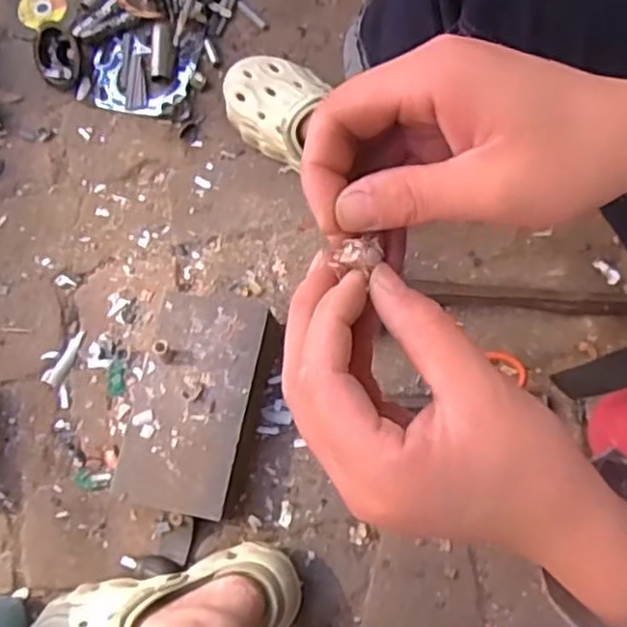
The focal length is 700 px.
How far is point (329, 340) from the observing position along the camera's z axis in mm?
239

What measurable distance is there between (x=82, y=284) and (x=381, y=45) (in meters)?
0.466

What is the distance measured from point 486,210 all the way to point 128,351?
0.632 meters

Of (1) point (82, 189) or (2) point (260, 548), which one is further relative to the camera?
(1) point (82, 189)

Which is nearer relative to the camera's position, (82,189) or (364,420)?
(364,420)

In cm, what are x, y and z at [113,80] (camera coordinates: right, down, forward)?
(-24.6, -28.8, 87.5)

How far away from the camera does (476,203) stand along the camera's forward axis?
0.236 m

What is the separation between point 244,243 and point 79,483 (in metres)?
0.317

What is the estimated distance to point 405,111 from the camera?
23.8 cm

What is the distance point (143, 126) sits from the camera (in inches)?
33.81

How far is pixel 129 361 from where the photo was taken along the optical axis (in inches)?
31.59

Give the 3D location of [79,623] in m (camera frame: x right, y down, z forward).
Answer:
(-0.213, 0.284, 0.674)

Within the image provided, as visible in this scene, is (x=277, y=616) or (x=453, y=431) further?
(x=277, y=616)

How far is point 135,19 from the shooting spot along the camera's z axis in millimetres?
877

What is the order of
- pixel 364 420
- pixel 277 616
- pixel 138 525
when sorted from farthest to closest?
pixel 138 525, pixel 277 616, pixel 364 420

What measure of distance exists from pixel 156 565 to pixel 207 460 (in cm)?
12.1

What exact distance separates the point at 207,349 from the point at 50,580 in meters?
0.287

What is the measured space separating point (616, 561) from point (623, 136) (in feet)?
0.499

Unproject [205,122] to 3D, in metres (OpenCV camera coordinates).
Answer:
(-0.131, -0.235, 0.862)

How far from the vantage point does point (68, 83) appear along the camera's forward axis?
0.869m

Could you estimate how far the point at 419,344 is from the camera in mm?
245

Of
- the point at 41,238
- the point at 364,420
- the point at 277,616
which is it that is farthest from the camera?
the point at 41,238

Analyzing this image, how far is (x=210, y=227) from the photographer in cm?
82.9
